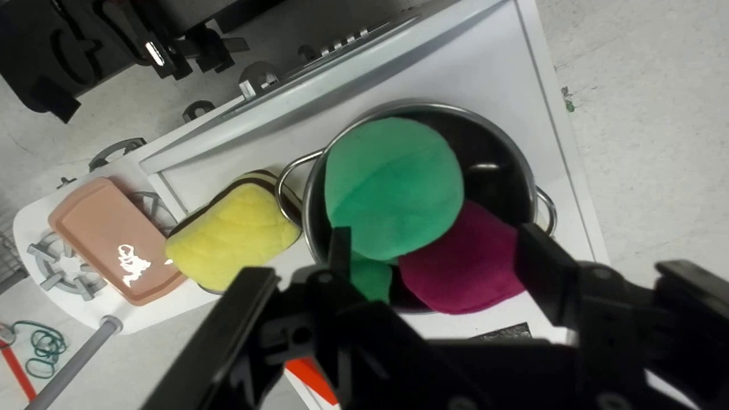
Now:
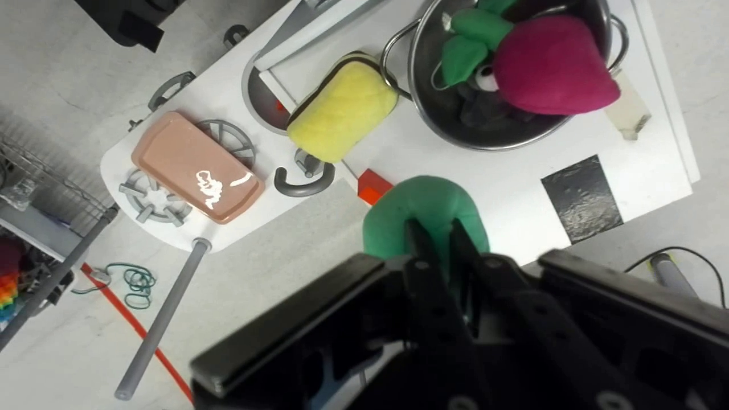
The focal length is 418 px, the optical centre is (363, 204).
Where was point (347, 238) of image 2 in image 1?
hidden
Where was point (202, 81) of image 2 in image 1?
[144, 151]
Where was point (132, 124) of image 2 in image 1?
[63, 181]
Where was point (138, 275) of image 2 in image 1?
[47, 339]
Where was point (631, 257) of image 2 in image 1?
hidden
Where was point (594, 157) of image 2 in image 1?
[523, 325]
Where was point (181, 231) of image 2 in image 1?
[90, 305]
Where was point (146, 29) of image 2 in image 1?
[60, 99]
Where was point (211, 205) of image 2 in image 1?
[128, 282]
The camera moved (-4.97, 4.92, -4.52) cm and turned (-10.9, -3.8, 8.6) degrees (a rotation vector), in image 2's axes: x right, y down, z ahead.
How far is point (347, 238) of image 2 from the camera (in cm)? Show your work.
Same point in image 1: hidden, so can't triangulate
Depth by eye ≈ 144.3 cm
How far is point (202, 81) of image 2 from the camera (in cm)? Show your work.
Same point in image 1: (144, 151)
Lens distortion: small
With the camera's turn undone = (144, 151) rotated by (10.9, 3.8, -8.6) degrees = (160, 103)
Parallax in x = 160 - 202 = -42 px
Pixels from centre = 160 - 363 = -203 px
Depth = (focal length · move right - pixels from centre · move ahead) / parallax = (418 · (-4.97) - (-203) · (-4.52)) / (-42) = (-2077.46 - 917.56) / (-42) = -2995.02 / (-42) = 71.3 cm
